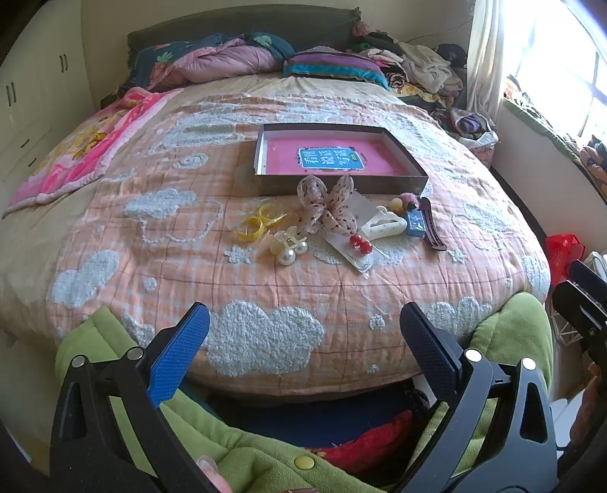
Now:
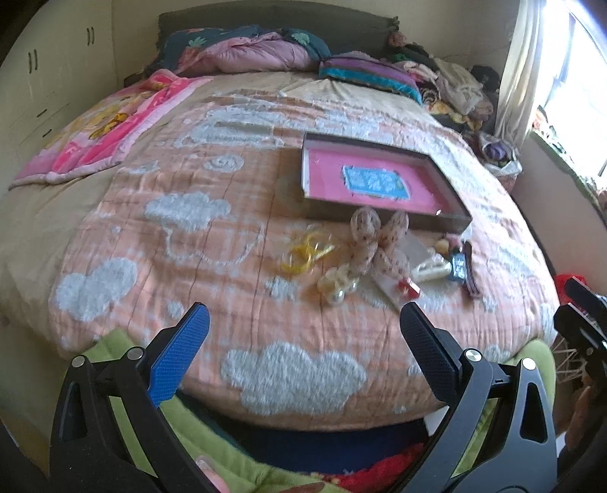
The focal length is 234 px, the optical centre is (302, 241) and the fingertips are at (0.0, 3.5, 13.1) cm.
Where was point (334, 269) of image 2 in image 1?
[283, 231]
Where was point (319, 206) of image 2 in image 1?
[270, 182]
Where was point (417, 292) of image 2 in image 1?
[370, 247]
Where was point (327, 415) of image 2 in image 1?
[294, 374]
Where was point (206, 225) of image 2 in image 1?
[175, 212]
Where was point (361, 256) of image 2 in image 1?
[307, 217]
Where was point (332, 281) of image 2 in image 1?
[281, 242]
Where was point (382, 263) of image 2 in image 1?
[329, 222]
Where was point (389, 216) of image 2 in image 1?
[336, 181]
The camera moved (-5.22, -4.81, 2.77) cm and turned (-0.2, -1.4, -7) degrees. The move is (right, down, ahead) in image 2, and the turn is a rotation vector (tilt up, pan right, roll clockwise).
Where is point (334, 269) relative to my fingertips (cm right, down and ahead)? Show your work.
Same point in image 1: (283, 231)
Lens distortion: small
Corrected for the turn = (283, 231) rotated by (0.2, 1.4, 7) degrees = (290, 228)
Shift in x = 290 - 334 = -44 px
Pixels from centre = 290 - 302 = -12 px
Depth = (focal length · move right - pixels from centre · move ahead) / shift = (234 · (-5.22) - (-12) · 2.77) / (-44) = (-1221.48 - (-33.24)) / (-44) = -1188.24 / (-44) = 27.0 cm
Right of the camera = (x - centre x) · depth / focal length = (334 - 302) · 27.0 / 234 = 3.7 cm
Down from the camera = (y - centre y) · depth / focal length = (269 - 241) · 27.0 / 234 = 3.2 cm
From the fingertips = (right, down, depth) - fingertips = (3.7, 3.2, 27.0) - (0.0, 3.5, 13.1) = (3.7, -0.3, 13.9) cm
Would the fingertips close on that exact spot? no
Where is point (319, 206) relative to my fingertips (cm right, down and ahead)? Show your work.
Same point in image 1: (270, 182)
Lens distortion: small
Corrected for the turn = (270, 182) rotated by (0.2, 1.4, 7) degrees = (283, 178)
Shift in x = 283 - 319 = -36 px
Pixels from centre = 283 - 302 = -19 px
Depth = (focal length · move right - pixels from centre · move ahead) / shift = (234 · (-5.22) - (-19) · 2.77) / (-36) = (-1221.48 - (-52.63)) / (-36) = -1168.85 / (-36) = 32.5 cm
Right of the camera = (x - centre x) · depth / focal length = (319 - 302) · 32.5 / 234 = 2.4 cm
Down from the camera = (y - centre y) · depth / focal length = (206 - 241) · 32.5 / 234 = -4.9 cm
From the fingertips = (right, down, depth) - fingertips = (2.4, -4.9, 32.5) - (0.0, 3.5, 13.1) = (2.4, -8.4, 19.4) cm
Would the fingertips close on that exact spot? no
